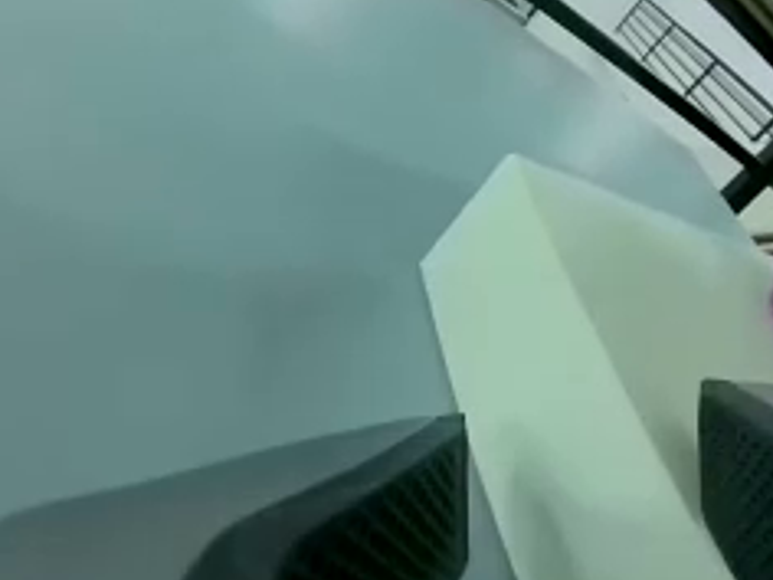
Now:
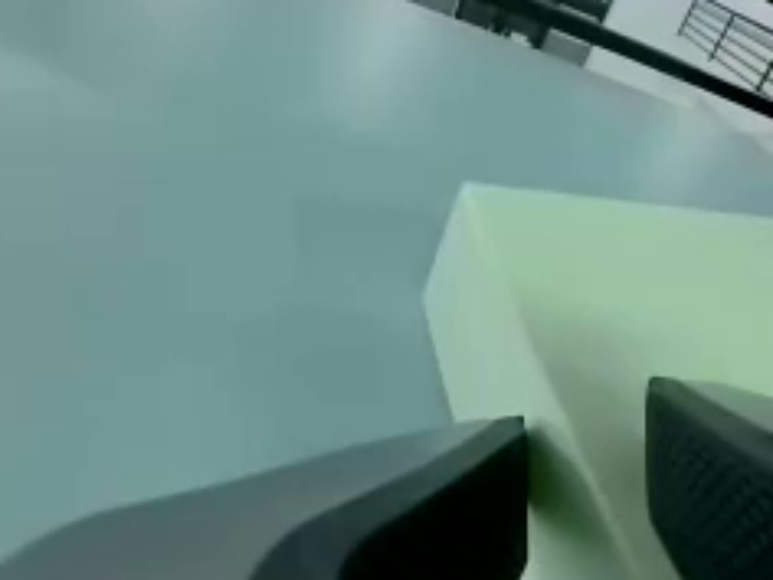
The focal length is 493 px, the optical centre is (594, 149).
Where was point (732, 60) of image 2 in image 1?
[662, 67]
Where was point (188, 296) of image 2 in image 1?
[143, 217]
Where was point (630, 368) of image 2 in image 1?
[656, 371]
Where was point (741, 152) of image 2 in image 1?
[674, 157]
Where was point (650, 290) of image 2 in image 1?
[661, 293]
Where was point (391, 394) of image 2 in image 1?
[374, 366]
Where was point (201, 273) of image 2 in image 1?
[159, 191]
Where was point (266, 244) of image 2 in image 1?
[235, 168]
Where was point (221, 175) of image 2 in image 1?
[186, 75]
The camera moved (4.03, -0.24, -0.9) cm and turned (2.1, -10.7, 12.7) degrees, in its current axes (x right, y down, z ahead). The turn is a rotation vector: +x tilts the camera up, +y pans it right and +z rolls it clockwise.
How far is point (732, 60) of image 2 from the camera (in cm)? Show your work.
Match in image 1: (662, 67)
Lens distortion: small
Corrected for the turn = (662, 67) rotated by (-2.1, 10.7, -12.7) degrees = (739, 59)
Parallax in x = 739 - 732 = 7 px, too small to triangulate
Estimated depth: about 601.2 cm
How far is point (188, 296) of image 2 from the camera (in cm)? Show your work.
Match in image 1: (143, 217)
Lens distortion: too large to triangulate
Estimated depth: about 12.7 cm
